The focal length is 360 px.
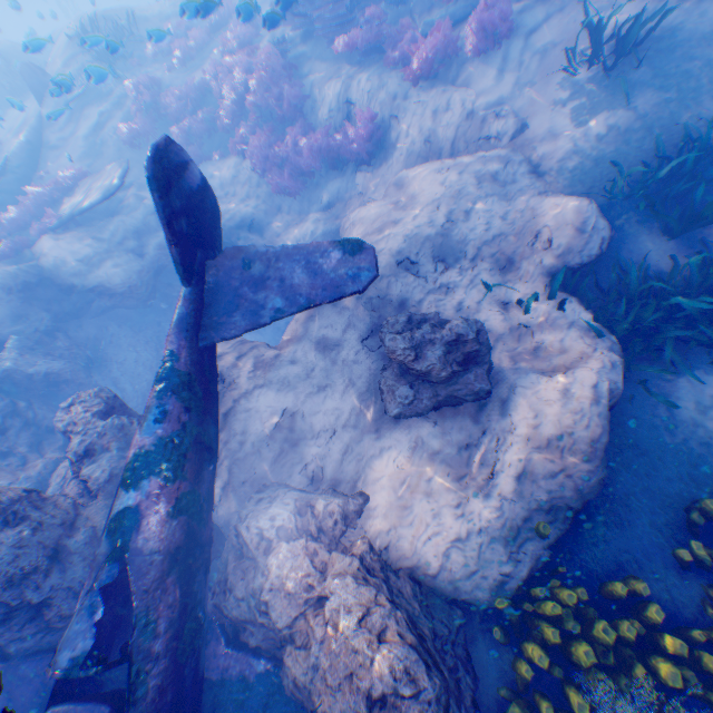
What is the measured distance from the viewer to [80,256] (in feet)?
36.2

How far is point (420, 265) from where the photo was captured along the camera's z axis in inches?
255

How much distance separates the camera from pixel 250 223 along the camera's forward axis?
11195 millimetres

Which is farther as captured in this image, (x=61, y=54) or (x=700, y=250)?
(x=61, y=54)

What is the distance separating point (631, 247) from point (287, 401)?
6213 mm

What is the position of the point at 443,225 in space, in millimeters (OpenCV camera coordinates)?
(1651, -2471, 6730)

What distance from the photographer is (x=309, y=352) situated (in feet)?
18.9

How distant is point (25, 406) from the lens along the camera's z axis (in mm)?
8445

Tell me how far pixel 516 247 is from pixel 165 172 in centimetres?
560

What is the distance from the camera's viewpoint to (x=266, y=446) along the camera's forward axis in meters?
5.25

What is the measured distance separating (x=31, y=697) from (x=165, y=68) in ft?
64.2

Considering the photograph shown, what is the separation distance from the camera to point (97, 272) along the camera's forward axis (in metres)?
11.0

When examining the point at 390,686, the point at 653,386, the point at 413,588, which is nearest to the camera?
the point at 390,686

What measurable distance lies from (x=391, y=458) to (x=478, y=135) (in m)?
7.75

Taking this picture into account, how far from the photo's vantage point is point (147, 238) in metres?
12.0

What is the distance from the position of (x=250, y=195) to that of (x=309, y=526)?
437 inches

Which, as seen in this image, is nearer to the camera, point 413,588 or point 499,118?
point 413,588

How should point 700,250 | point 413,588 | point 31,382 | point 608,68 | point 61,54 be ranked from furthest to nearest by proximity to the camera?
point 61,54, point 31,382, point 608,68, point 700,250, point 413,588

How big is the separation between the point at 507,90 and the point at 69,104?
17.3 metres

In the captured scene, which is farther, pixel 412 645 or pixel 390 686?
pixel 412 645

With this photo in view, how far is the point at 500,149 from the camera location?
7469 mm

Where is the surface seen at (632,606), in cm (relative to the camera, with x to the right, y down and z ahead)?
(293, 266, 379)

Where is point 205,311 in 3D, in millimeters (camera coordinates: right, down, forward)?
(-2096, -626, 4949)
